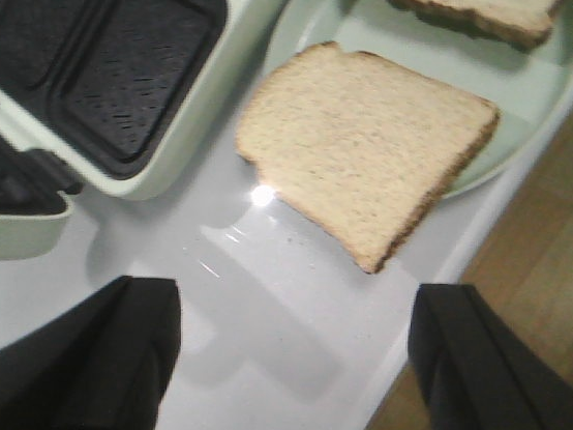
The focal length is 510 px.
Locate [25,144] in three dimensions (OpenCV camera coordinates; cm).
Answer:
(-18.1, -4.9, 35.8)

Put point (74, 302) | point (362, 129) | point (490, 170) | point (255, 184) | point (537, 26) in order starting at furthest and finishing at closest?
point (74, 302) → point (255, 184) → point (362, 129) → point (490, 170) → point (537, 26)

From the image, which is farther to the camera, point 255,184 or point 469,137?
point 255,184

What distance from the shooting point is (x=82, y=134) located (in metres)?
0.36

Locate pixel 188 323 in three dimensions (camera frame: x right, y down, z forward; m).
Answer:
(-0.068, 0.076, 0.361)

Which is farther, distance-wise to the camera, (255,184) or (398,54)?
(255,184)

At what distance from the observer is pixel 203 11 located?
1.065 ft

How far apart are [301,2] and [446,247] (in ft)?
0.61

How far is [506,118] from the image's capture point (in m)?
0.28

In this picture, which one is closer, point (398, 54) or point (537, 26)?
point (537, 26)

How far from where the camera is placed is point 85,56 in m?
0.37

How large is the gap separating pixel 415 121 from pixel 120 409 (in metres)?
0.24

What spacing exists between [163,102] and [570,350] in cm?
88.1

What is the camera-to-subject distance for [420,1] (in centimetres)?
27.7

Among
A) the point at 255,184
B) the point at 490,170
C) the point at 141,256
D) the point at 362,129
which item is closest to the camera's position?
the point at 490,170

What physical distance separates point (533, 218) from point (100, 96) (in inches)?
34.00

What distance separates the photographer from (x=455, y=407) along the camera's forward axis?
0.08 m

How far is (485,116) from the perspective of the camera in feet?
0.87

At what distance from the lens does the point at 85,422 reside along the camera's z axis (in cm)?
7.3

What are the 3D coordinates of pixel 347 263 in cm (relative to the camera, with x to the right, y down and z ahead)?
(3.7, 3.0, 31.4)

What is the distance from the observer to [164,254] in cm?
38.0

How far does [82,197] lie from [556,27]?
0.37 m

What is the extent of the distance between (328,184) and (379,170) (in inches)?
1.19
